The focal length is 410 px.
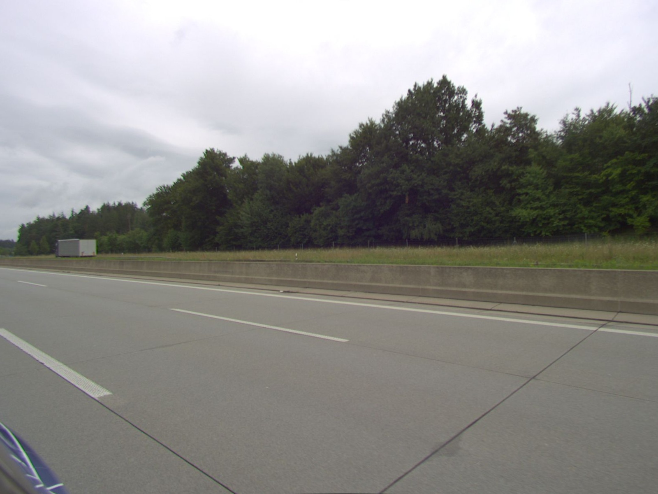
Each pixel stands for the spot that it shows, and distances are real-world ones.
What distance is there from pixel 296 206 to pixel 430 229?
29.5m

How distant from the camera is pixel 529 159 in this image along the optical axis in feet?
152

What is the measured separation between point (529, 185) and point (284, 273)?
38.8m

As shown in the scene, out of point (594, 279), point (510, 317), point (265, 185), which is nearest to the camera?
point (510, 317)

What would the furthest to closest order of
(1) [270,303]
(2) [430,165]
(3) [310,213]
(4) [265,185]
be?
(4) [265,185]
(3) [310,213]
(2) [430,165]
(1) [270,303]

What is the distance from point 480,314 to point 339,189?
5770 centimetres

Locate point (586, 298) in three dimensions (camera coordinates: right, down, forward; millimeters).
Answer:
(5918, 1146, 9176)

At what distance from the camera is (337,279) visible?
14625 mm

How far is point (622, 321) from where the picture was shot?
8.04 m

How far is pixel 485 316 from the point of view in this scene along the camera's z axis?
8.69m

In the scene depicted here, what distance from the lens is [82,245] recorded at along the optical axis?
70.4m

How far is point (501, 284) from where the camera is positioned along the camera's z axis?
10.6 metres

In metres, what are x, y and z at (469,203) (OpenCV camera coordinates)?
(16.69, -5.02, 48.14)

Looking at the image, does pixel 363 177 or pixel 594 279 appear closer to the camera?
pixel 594 279

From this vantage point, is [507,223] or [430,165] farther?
[430,165]

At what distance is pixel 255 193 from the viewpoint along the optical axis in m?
78.7

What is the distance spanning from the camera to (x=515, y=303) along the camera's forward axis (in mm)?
10182

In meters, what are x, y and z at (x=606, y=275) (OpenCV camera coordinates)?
(6.27, 0.62, 9.00)

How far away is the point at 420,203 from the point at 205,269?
3474 centimetres

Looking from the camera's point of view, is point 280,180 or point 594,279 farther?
point 280,180

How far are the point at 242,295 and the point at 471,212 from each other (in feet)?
126

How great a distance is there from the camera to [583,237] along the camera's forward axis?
4305cm

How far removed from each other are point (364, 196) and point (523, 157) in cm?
2307
